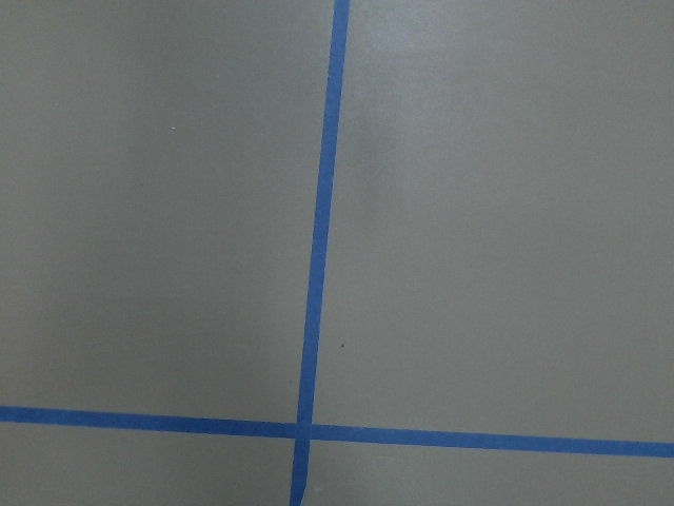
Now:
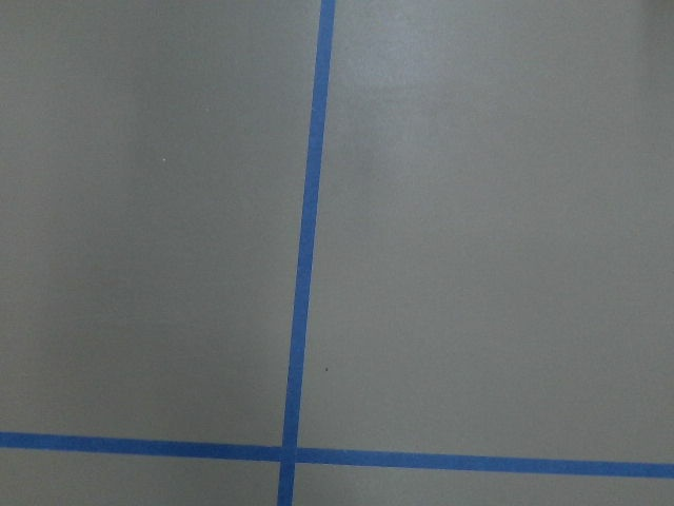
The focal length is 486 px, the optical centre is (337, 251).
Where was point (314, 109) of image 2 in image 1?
[331, 75]
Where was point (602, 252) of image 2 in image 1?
[628, 227]
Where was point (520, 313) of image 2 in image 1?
[542, 289]
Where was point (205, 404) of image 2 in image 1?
[218, 379]
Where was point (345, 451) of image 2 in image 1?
[361, 429]
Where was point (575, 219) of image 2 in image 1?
[601, 193]
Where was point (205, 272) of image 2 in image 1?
[218, 244]
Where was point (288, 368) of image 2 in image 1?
[302, 343]
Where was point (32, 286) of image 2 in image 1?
[39, 257]
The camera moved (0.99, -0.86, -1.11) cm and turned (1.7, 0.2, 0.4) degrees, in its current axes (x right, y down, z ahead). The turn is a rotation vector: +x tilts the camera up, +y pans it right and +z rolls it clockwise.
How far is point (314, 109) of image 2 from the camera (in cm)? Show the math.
Same point in image 1: (331, 75)
Lens distortion: small
Corrected for the turn = (331, 75) rotated by (-1.7, -0.2, -0.4) degrees = (328, 91)
Parallax in y = 91 - 109 = -18 px
Pixels from centre = 91 - 251 = -160 px
Depth = (focal length * move down - pixels from centre * move ahead) / parallax = (486 * (-0.86) - (-160) * (-1.11)) / (-18) = (-417.96 - 177.6) / (-18) = -595.56 / (-18) = 33.1 cm
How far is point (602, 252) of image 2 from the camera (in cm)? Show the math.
Same point in image 1: (628, 227)
Lens distortion: small
Corrected for the turn = (628, 227) rotated by (-1.7, -0.2, -0.4) degrees = (625, 239)
Parallax in x = 625 - 602 = 23 px
Pixels from centre = 625 - 337 = 288 px
Depth = (focal length * move right - pixels from centre * move ahead) / parallax = (486 * 0.99 - 288 * (-1.11)) / 23 = (481.14 - (-319.68)) / 23 = 800.82 / 23 = 34.8 cm
